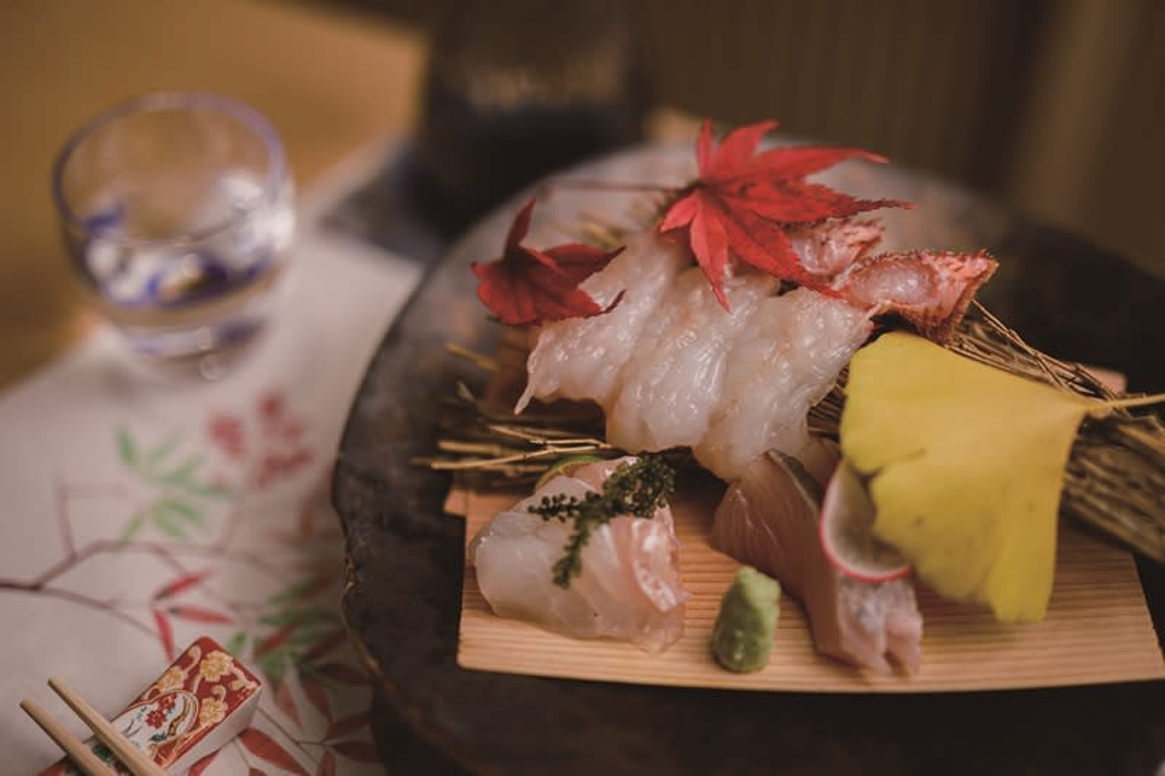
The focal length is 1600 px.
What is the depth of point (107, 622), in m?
0.381
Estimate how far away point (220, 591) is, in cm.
39.4
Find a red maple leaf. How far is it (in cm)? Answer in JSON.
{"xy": [759, 204], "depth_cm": 37.5}
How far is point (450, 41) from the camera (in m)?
0.485
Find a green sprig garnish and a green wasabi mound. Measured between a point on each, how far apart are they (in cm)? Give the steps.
Green sprig garnish: at (605, 507), depth ≈ 33.8 cm
Green wasabi mound: at (747, 622), depth ≈ 32.8 cm
Difference across the image ≈ 3.7 cm
Depth difference = 33.8 − 32.8 = 1.0 cm
Straight-line distance = √(difference across the image² + depth difference²) = √(3.7² + 1.0²) = 3.8 cm
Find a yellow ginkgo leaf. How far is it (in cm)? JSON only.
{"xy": [963, 469], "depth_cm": 32.5}
